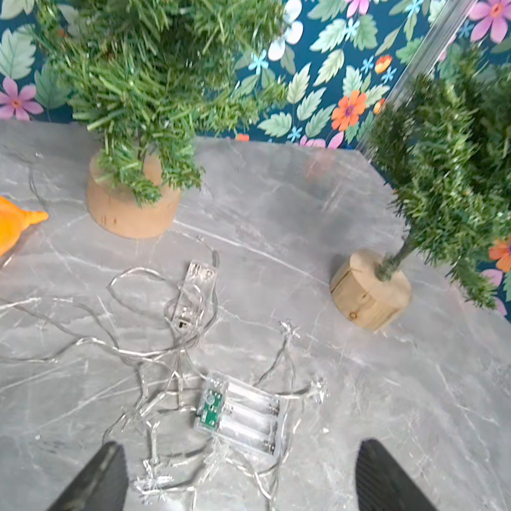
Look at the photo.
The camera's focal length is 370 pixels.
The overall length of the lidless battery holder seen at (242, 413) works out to 8.5 cm.
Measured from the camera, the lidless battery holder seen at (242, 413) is 34.8 cm away.
